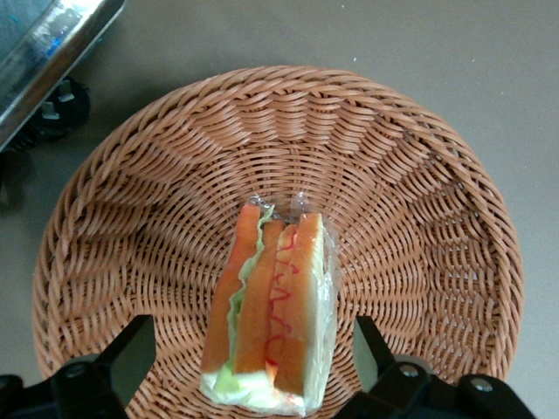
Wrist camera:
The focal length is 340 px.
remaining TCP advance to the basket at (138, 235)? [millimetres] Just the number.
Answer: 75
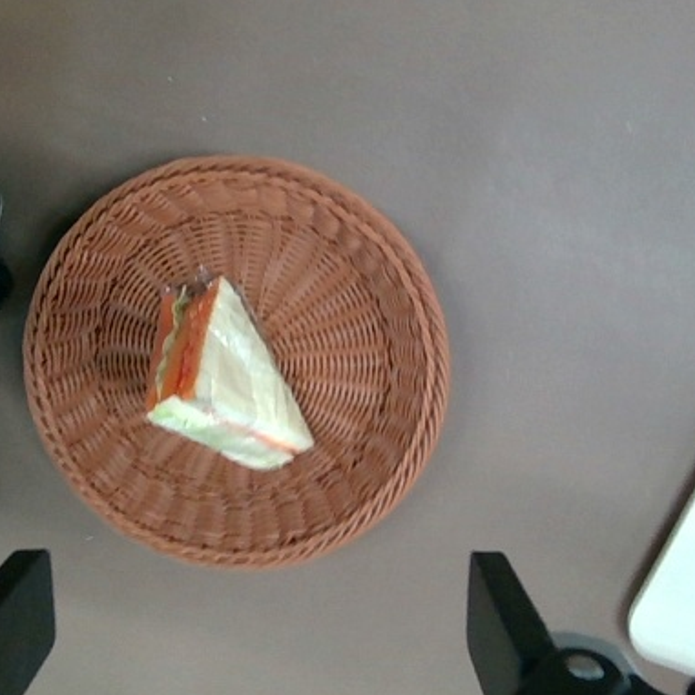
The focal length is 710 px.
remaining TCP advance to the round reddish-brown wicker basket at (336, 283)? [millimetres] Just the number.
Answer: 356
